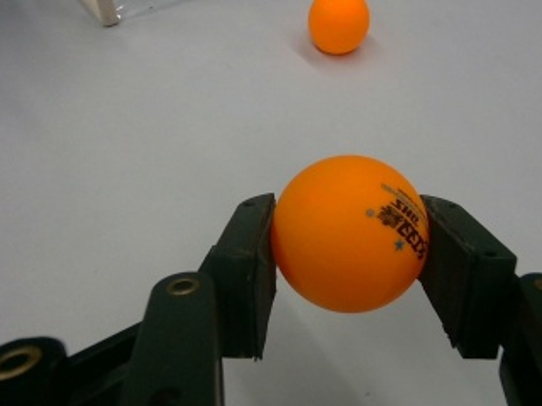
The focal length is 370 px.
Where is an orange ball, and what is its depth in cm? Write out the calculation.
Pixel: (342, 29)
Endpoints: (309, 27), (368, 27)
Size in the image = 368 - 309 = 59 px
True size ~ 3.7 cm
Depth = focal length * true size / size in the image = 370 * 3.7 / 59 = 23.2 cm
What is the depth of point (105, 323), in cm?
14.8
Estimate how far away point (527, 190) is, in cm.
20.2
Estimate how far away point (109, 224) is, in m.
0.171
